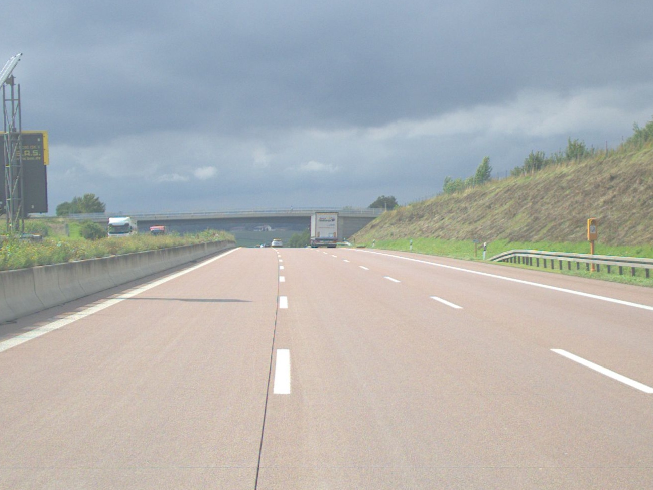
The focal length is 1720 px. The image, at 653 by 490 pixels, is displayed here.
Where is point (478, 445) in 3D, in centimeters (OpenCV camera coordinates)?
(107, 140, 1210)

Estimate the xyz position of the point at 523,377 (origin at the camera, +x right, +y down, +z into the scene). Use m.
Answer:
(2.02, 1.35, 17.61)

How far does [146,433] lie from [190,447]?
0.82 metres

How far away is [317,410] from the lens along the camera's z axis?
14374mm

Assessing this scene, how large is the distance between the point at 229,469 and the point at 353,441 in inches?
65.1

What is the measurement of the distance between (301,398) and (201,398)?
90 centimetres

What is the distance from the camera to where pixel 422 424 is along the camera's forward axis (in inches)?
525

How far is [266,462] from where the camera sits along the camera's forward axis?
439 inches

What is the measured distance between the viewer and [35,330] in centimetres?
2491

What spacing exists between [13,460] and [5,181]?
29.1 metres

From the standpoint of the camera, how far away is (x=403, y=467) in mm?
10975

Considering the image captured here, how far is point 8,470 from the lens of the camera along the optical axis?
10789mm

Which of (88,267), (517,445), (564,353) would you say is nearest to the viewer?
(517,445)

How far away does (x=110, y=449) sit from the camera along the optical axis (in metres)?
11.8

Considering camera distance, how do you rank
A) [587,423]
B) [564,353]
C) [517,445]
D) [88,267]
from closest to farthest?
[517,445], [587,423], [564,353], [88,267]

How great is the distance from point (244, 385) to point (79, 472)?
574 centimetres

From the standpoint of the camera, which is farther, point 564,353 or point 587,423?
point 564,353

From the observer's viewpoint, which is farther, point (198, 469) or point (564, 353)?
point (564, 353)

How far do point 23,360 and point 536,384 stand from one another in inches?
243

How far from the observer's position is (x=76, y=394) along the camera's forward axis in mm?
15735

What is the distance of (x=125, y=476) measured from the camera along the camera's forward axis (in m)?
10.5

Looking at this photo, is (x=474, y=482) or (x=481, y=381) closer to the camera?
(x=474, y=482)

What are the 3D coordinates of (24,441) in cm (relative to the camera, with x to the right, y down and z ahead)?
(-214, 138, 1222)
